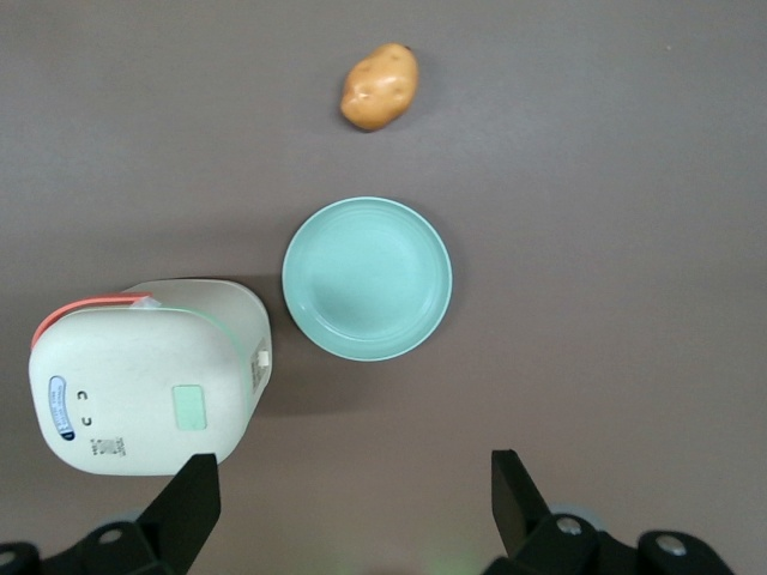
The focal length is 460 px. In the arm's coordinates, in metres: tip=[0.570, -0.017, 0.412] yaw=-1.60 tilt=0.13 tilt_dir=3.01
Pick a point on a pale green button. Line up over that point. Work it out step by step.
Pale green button: pixel (187, 395)
Where the gripper would land: (386, 245)
Error right in the image ≈ -0.173 m
Error up in the image ≈ -0.101 m
Image right, in the arm's axes = (cos(yaw), sin(yaw)) = (cos(-1.60), sin(-1.60)) = (-0.029, -1.000)
Image up, in the arm's axes = (-sin(yaw), cos(yaw)) = (1.000, -0.029)
Move = error right * image right + error up * image up = -0.173 * (-0.029, -1.000) + (-0.101) * (1.000, -0.029) = (-0.096, 0.176) m
New position = tip + move = (0.570, -0.017) + (-0.096, 0.176) = (0.474, 0.159) m
Length of the move = sqrt((-0.096)^2 + 0.176^2) = 0.200 m
Already lined up (within 0.02 m)? 0.200 >= 0.02, so no
